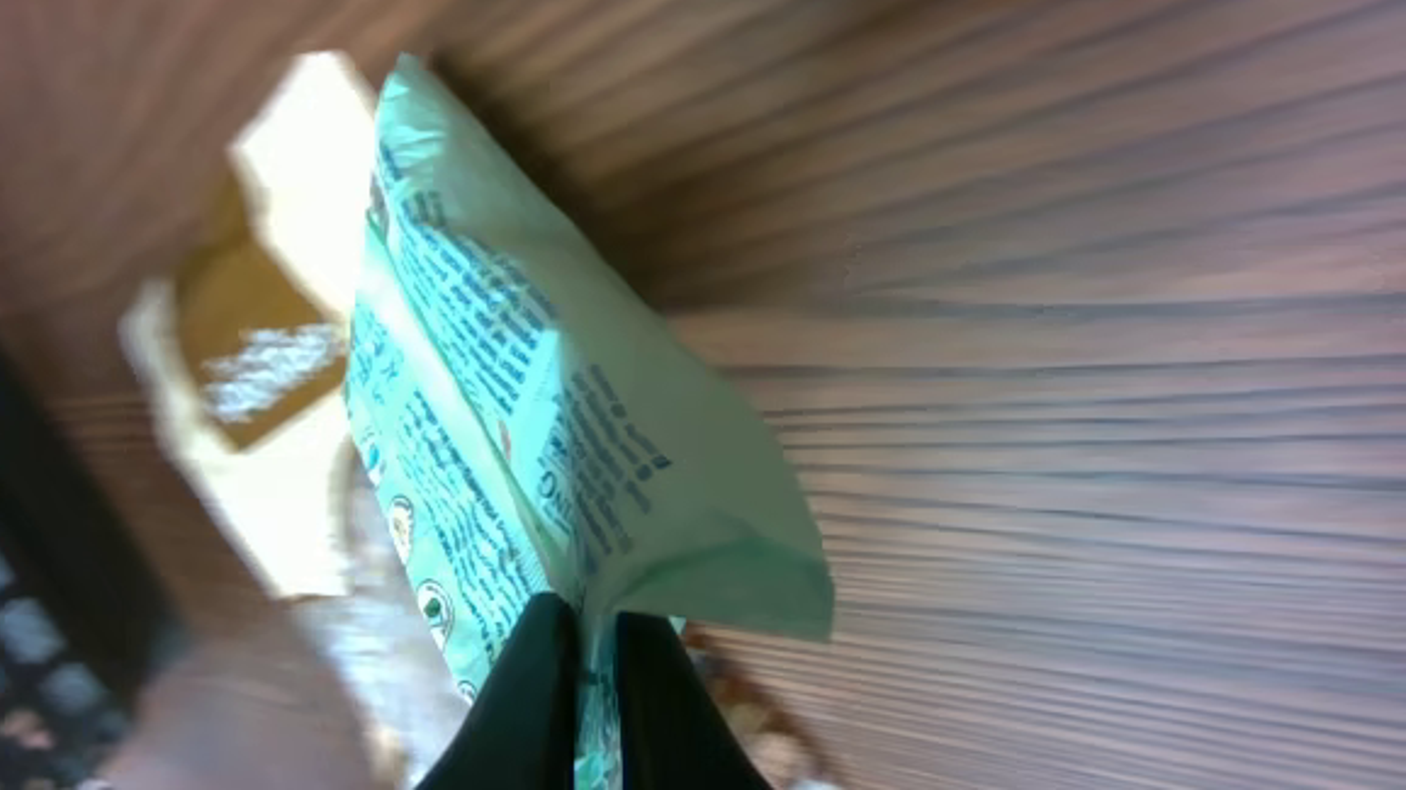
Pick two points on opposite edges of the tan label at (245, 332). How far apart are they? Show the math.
Real size ≈ 4.9 cm
Edges: (193, 253), (298, 411)
Size in the image = √((298 - 193)² + (411 - 253)²) = 190 px
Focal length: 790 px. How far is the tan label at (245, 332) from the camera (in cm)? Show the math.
Depth = focal length × real size / size in the image = 790 × 4.9 / 190 = 20.4 cm
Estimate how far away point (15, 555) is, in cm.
33.1
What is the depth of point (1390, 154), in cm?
9.8
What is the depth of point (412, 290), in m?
0.129
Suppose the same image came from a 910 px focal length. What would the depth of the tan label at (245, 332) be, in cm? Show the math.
Depth = focal length × real size / size in the image = 910 × 4.9 / 190 = 23.5 cm
